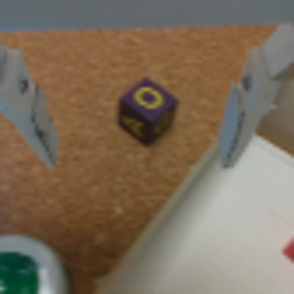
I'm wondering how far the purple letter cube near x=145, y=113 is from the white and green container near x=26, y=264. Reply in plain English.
The purple letter cube near x=145, y=113 lies at a distance from the white and green container near x=26, y=264 of about 13.8cm.

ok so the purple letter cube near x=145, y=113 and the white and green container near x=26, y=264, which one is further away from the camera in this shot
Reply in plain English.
Ranking the purple letter cube near x=145, y=113 and the white and green container near x=26, y=264 by depth, the farther comes out as the purple letter cube.

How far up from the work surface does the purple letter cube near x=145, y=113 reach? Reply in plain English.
In this pose, the height of the purple letter cube near x=145, y=113 is 3.6cm.

